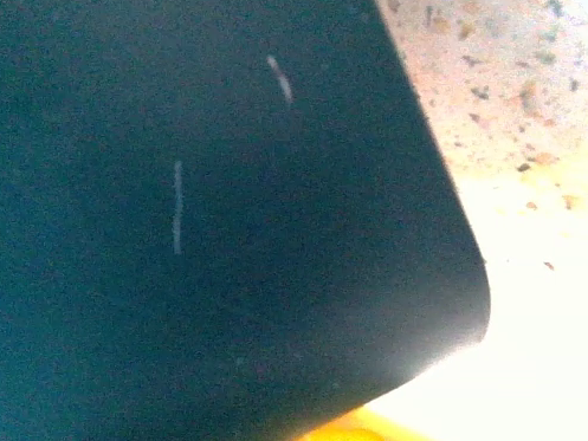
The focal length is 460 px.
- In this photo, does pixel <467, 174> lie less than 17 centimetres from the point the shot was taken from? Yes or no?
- yes
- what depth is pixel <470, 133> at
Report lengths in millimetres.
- 72 millimetres
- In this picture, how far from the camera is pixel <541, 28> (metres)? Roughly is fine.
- 0.05 metres
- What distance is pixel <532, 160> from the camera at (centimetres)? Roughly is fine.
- 6 centimetres
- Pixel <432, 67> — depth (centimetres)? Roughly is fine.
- 7 centimetres
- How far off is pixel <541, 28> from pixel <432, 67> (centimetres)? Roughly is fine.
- 2 centimetres
